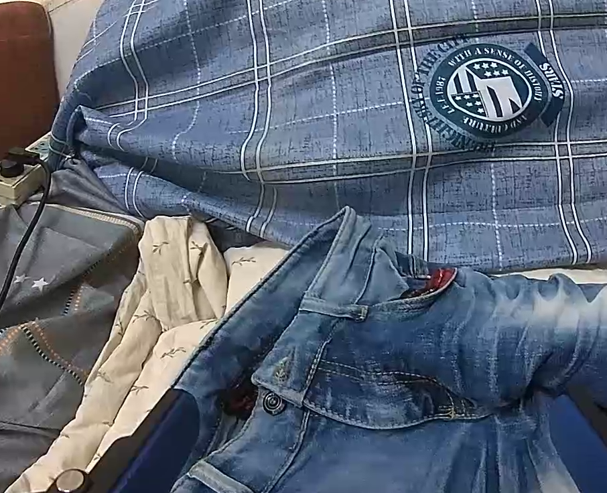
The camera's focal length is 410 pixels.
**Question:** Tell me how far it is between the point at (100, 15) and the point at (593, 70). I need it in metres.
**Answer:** Roughly 0.636 m.

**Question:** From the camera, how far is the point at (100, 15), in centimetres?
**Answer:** Roughly 47.0 cm.

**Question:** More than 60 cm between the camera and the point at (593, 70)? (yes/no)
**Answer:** No.

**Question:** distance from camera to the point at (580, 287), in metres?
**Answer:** Roughly 0.274 m.

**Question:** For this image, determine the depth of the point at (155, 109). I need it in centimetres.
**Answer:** Roughly 45.9 cm.

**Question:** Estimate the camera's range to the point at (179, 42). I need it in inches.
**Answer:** Roughly 17.0 in.

